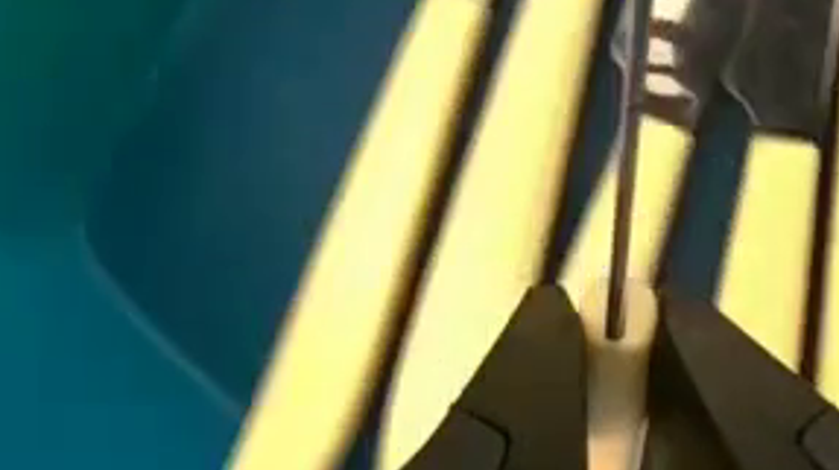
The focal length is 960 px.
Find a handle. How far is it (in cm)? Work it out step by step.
Pixel: (510, 185)
Edge pixels: (454, 194), (551, 226)
Apparent size = sqrt((551 - 454)^2 + (226 - 194)^2) = 102 px
Real size ≈ 1.7 cm
Depth = focal length * real size / apparent size = 960 * 1.7 / 102 = 16.0 cm
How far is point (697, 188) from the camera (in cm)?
15.4
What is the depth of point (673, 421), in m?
0.09
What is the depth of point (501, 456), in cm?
6.7
